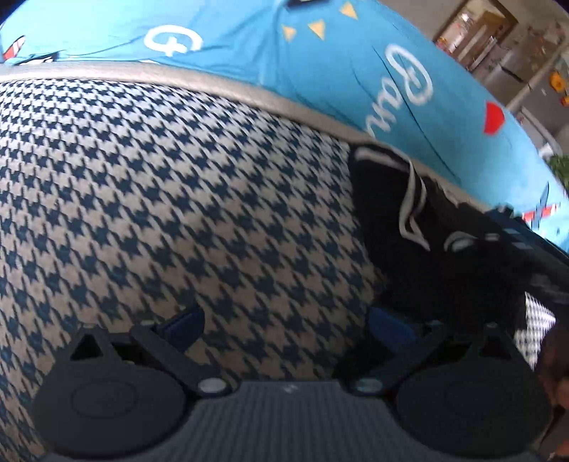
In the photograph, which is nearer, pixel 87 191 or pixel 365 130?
pixel 87 191

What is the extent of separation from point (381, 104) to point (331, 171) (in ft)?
0.442

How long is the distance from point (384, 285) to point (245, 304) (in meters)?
0.126

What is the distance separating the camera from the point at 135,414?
4.3 cm

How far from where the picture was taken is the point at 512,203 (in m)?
0.406

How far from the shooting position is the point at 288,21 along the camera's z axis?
221 mm

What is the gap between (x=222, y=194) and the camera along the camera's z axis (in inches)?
8.07

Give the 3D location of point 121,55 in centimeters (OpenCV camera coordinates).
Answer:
(-21.7, -24.4, 22.2)

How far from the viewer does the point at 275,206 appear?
219 mm

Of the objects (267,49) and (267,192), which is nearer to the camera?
(267,192)

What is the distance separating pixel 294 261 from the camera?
0.204m

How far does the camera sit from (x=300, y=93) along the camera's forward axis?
285mm

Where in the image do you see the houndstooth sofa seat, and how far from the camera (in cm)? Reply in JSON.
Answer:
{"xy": [160, 198], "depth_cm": 18.3}

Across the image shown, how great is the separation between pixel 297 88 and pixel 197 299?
26.3 centimetres

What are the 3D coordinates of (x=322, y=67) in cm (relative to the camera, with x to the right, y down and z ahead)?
(3.8, -21.3, 26.4)

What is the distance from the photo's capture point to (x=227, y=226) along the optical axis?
0.640 feet

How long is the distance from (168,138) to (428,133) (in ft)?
1.103

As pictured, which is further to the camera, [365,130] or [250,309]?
[365,130]
